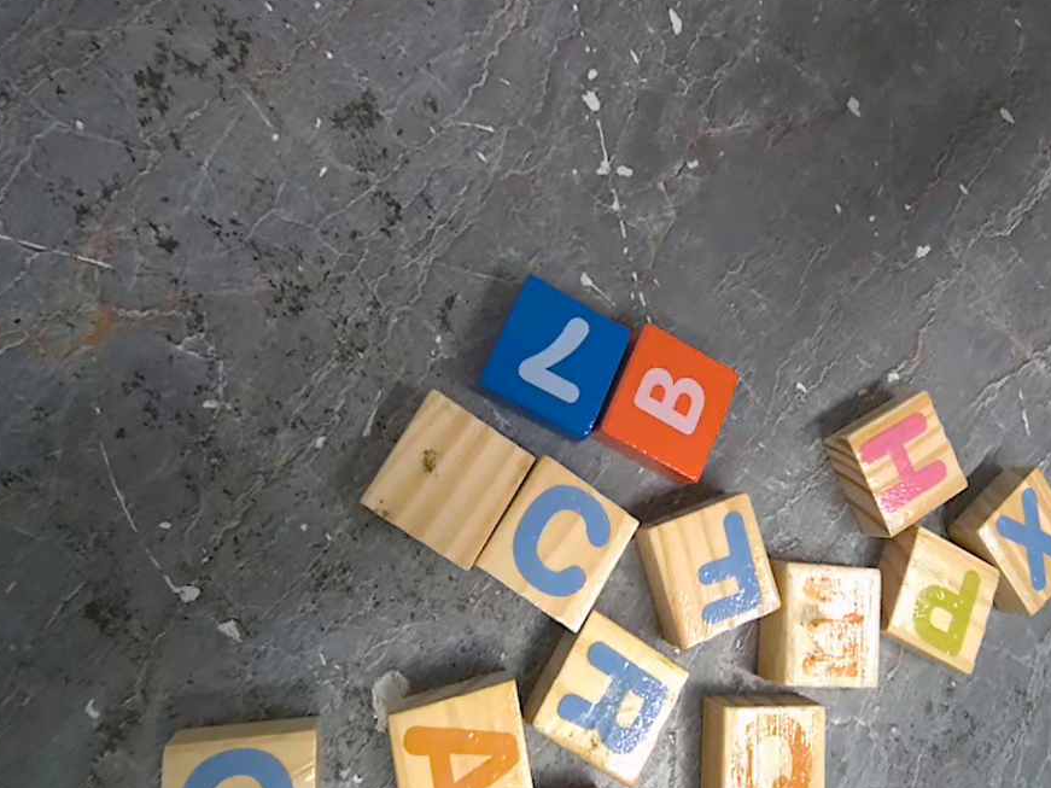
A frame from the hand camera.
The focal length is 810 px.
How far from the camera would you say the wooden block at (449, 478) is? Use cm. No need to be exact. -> The depth is 19 centimeters.
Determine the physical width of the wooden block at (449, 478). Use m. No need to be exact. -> My estimate is 0.03 meters.
